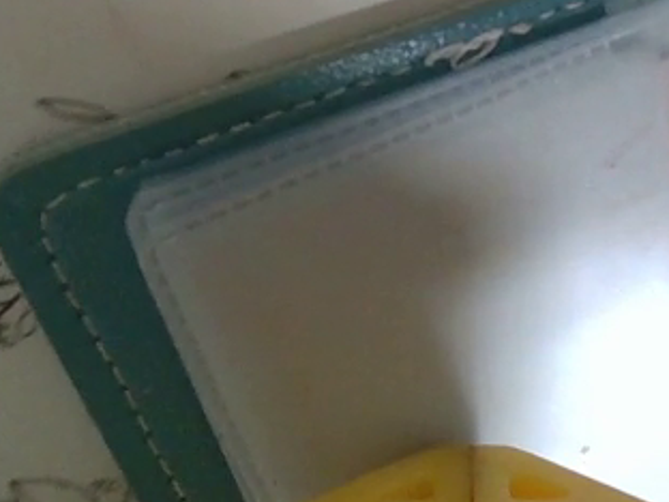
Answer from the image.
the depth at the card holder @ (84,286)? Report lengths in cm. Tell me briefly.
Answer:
About 7.6 centimeters.
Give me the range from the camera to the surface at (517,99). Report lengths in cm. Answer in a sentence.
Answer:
That's 7.7 centimeters.
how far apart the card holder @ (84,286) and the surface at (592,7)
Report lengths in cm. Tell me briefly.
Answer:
About 5.3 centimeters.
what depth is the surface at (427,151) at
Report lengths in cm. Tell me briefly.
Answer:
Maybe 7.7 centimeters.
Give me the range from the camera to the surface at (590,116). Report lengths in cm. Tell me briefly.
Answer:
About 8.0 centimeters.
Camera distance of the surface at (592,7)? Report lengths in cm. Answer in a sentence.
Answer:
It's about 7.7 centimeters away.
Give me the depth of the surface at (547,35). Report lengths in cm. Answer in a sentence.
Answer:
It's roughly 7.7 centimeters from the lens.
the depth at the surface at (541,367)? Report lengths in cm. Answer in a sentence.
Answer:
I'd estimate 9.2 centimeters.
